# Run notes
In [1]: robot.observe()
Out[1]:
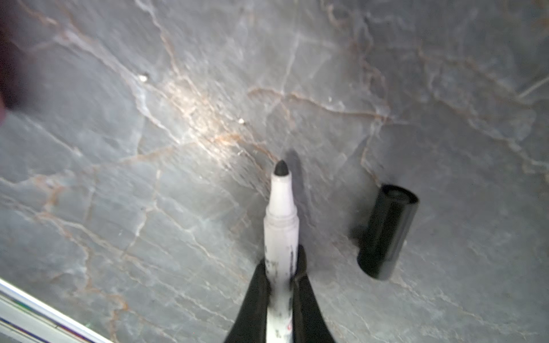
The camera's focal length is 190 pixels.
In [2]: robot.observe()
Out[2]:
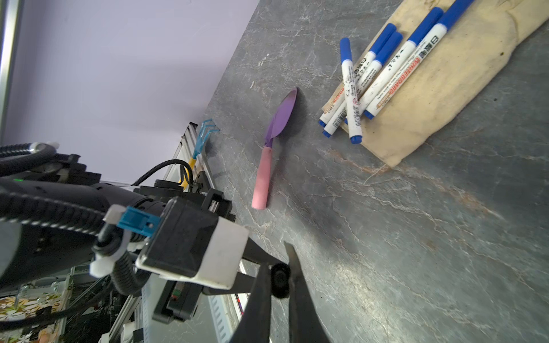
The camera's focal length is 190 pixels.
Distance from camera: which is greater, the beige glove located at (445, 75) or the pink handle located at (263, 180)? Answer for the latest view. In terms of distance to the camera, between the beige glove located at (445, 75) and the pink handle located at (263, 180) the larger belongs to the pink handle.
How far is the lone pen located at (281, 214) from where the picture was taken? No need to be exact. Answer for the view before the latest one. Measured from the camera, the lone pen located at (281, 214) is 7 centimetres away.
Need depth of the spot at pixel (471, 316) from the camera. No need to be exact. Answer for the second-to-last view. The camera is separated from the spot at pixel (471, 316) by 11 centimetres.
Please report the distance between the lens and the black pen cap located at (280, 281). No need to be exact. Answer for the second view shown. The camera is separated from the black pen cap located at (280, 281) by 8 centimetres.
